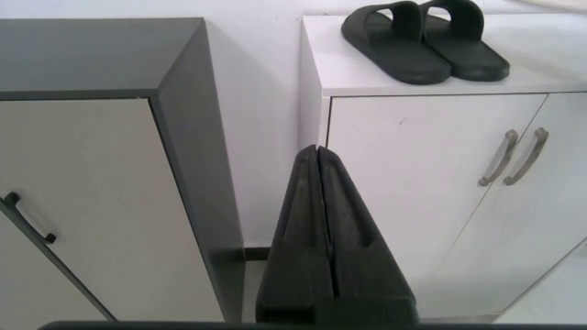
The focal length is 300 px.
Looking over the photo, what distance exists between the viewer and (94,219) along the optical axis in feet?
1.541

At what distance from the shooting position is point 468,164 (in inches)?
17.25

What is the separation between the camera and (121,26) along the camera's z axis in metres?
0.482

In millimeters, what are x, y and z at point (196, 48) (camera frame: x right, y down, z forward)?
(-160, -203, 496)

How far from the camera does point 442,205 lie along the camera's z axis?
0.493m

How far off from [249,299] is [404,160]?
636 millimetres

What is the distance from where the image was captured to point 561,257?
624 mm

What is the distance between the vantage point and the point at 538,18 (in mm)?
493

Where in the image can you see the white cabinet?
[413, 174]

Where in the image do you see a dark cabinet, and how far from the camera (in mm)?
(92,55), 401 mm

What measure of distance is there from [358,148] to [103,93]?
317 millimetres

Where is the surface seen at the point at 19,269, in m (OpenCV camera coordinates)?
(-0.508, 0.185, 0.553)

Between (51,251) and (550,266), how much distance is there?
3.277 ft

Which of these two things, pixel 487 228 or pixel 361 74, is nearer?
pixel 361 74

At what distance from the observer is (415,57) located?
0.369m

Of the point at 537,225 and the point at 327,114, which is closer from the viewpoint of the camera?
the point at 327,114

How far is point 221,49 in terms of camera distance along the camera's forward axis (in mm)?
595

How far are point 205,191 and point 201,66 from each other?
223 millimetres
